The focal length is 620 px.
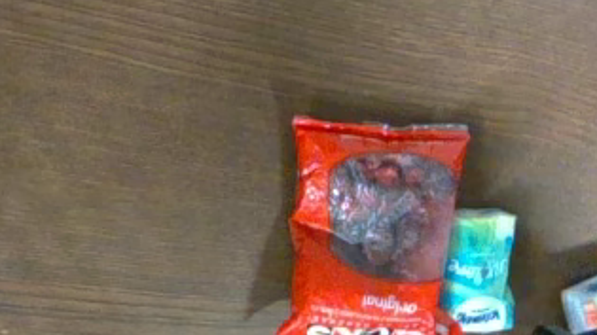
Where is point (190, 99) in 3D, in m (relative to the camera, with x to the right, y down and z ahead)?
(-0.068, -0.043, 0.381)

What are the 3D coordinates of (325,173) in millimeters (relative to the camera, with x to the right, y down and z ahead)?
(15, 3, 379)

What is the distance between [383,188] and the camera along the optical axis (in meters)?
0.379

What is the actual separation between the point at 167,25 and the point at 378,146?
0.150m

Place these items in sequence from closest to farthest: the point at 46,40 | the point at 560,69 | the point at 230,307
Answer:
the point at 46,40 → the point at 230,307 → the point at 560,69

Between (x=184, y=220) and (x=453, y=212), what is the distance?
177 millimetres

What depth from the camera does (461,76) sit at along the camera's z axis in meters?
0.418

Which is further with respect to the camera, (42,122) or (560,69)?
(560,69)

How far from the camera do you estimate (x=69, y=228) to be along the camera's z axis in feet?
1.216

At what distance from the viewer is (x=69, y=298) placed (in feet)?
1.226

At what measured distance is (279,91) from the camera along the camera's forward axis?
0.393 m

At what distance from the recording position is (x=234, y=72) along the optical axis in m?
0.386

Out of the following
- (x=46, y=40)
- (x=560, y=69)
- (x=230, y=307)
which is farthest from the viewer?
(x=560, y=69)

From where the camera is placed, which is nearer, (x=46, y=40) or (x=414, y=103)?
(x=46, y=40)

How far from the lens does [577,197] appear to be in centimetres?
44.1

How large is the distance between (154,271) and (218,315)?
0.165ft

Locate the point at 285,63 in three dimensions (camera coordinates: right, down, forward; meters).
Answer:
(-0.009, -0.066, 0.392)

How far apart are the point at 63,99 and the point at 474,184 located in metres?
0.272

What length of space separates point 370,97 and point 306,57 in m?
0.049

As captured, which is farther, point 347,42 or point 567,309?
point 567,309

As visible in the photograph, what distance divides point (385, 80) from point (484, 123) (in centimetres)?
7.4

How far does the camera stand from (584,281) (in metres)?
0.446

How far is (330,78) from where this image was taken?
0.399 m
